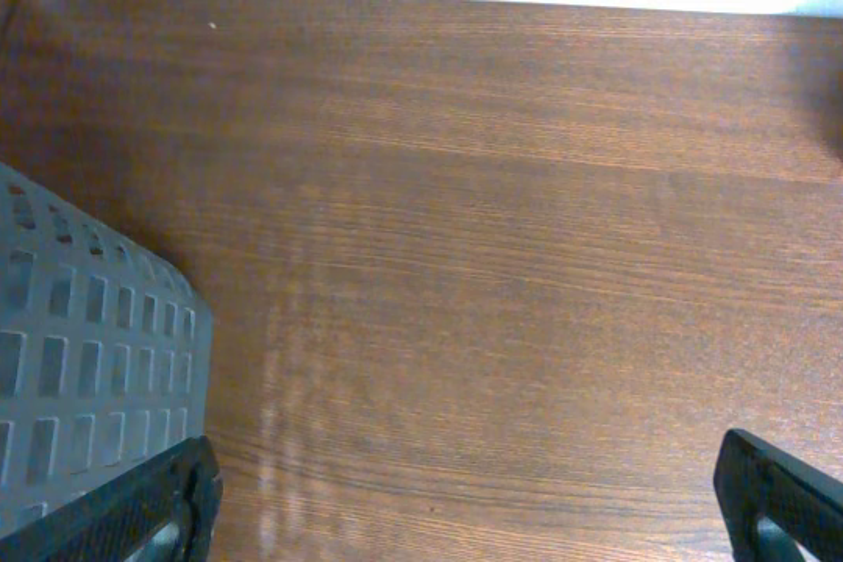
To center on the grey slotted basket at 89,314, the arm must translate left.
The gripper's remaining advance to be level with the grey slotted basket at 89,314 is 15 centimeters.
